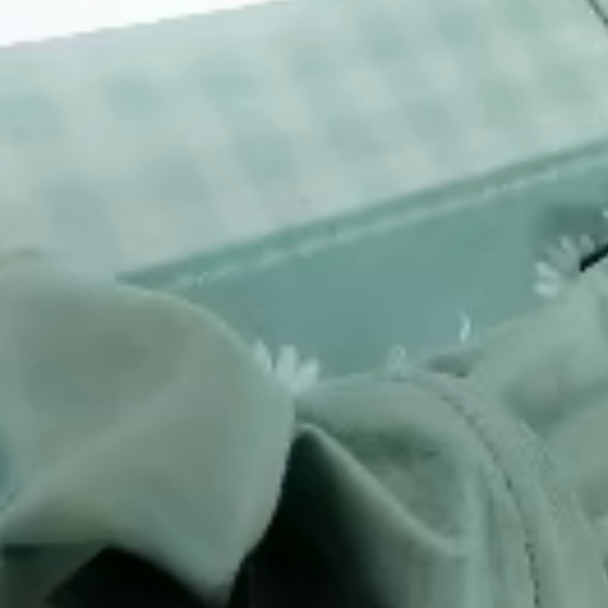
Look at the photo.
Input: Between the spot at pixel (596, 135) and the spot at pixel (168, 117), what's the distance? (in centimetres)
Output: about 37.3 cm
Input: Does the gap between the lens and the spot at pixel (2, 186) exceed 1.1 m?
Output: no
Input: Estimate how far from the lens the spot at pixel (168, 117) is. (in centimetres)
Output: about 78.9 cm
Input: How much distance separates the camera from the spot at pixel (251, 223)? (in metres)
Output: about 0.776 m
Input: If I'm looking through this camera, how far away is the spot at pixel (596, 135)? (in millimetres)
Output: about 947 mm
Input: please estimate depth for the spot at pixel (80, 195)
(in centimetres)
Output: about 73.2 cm
